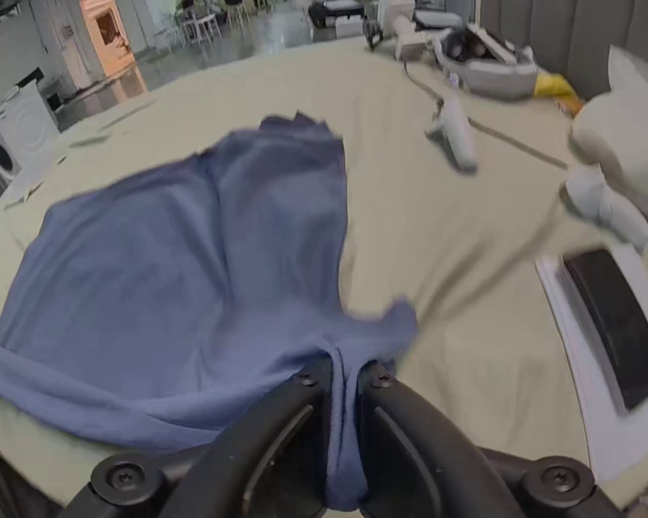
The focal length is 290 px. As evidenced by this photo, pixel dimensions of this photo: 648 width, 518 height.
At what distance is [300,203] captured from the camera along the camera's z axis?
311mm

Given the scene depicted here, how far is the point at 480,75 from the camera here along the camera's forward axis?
404 mm

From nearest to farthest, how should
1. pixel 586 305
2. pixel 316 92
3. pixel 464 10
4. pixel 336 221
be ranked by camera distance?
pixel 586 305, pixel 336 221, pixel 316 92, pixel 464 10

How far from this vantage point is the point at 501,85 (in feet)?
1.302

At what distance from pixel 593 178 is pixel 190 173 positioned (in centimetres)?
53.5

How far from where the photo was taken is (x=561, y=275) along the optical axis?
0.224 meters

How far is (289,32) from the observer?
3.207 m

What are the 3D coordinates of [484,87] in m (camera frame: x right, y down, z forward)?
(0.288, -0.307, 0.418)

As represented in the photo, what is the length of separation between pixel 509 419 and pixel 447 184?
0.845 ft

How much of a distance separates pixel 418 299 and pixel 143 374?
0.246 m

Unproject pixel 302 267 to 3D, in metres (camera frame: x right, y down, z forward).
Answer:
(-0.020, 0.008, 0.268)

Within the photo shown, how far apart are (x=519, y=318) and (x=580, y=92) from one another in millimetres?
577

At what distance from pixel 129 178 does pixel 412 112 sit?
49.5cm

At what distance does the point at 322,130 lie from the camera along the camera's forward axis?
0.398 meters

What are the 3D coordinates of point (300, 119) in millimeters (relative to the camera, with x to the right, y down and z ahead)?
(-40, -217, 423)

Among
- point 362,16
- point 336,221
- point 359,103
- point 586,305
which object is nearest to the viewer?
point 586,305

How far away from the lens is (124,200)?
396 mm

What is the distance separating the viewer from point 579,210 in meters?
0.256

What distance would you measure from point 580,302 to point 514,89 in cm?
41.6

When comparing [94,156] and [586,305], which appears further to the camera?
[94,156]

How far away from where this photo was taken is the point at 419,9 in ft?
5.928

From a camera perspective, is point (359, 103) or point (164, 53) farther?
point (164, 53)

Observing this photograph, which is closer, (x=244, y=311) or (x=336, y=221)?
(x=244, y=311)
